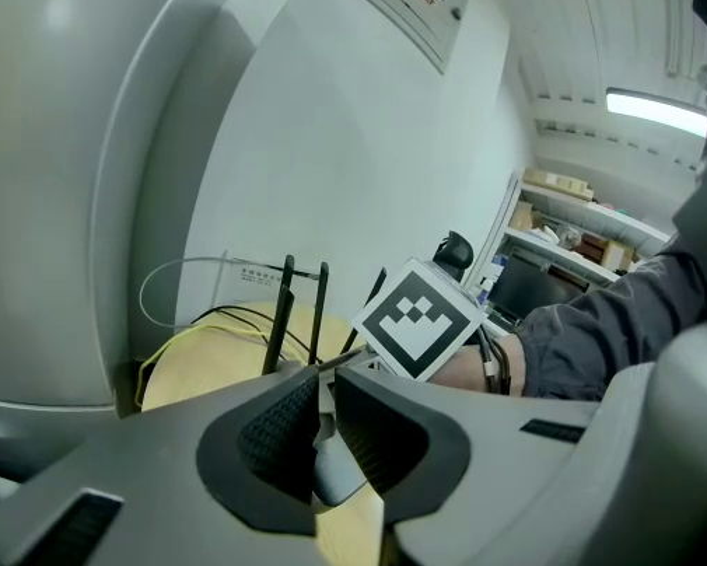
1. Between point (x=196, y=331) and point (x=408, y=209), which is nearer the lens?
point (x=196, y=331)
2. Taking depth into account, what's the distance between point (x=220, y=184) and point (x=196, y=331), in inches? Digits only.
12.2
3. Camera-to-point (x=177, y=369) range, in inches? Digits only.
9.5
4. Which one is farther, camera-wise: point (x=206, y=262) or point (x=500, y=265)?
point (x=500, y=265)
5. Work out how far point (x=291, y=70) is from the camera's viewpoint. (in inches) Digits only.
12.3
